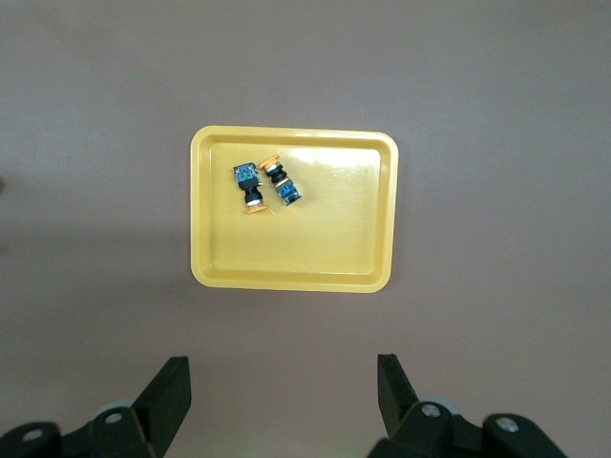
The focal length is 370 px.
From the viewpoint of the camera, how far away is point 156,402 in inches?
4.64

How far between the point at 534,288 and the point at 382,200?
31.2cm

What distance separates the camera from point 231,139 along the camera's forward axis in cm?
60.6

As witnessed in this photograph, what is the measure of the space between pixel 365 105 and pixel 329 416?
1.817 feet

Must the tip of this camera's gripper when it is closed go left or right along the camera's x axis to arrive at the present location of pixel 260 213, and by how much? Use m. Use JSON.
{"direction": "left", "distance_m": 0.070}

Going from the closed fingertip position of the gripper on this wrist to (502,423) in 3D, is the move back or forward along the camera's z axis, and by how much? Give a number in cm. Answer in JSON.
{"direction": "back", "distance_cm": 6.5}

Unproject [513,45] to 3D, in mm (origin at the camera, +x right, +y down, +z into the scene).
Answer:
(331, -299, 590)

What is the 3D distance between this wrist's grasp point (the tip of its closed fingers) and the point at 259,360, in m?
0.533

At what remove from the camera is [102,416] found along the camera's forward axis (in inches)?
4.20

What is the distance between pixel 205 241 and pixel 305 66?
0.333m

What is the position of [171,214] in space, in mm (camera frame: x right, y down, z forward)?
(-233, -28, 631)

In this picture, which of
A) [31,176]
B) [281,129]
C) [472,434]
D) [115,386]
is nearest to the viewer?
[472,434]

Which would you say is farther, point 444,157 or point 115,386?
point 115,386

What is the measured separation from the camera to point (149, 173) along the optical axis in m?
0.623

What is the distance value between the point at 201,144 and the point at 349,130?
242mm

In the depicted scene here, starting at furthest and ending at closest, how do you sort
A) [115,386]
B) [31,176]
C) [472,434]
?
[115,386] > [31,176] > [472,434]

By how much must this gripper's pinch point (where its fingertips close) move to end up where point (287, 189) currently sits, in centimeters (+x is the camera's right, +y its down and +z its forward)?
(-2.1, -12.5, 42.4)

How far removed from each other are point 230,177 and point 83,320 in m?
0.370

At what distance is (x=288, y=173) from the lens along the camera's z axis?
62.1 cm

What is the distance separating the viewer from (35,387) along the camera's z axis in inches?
26.49

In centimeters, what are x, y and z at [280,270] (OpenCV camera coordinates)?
(-4.8, 6.9, 64.3)

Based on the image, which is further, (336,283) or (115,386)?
(115,386)

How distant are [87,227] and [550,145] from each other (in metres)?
0.798

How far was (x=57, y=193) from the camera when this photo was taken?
628 millimetres

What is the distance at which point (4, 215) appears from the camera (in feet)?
2.078

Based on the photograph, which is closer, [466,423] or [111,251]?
[466,423]

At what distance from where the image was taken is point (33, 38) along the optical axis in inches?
23.44
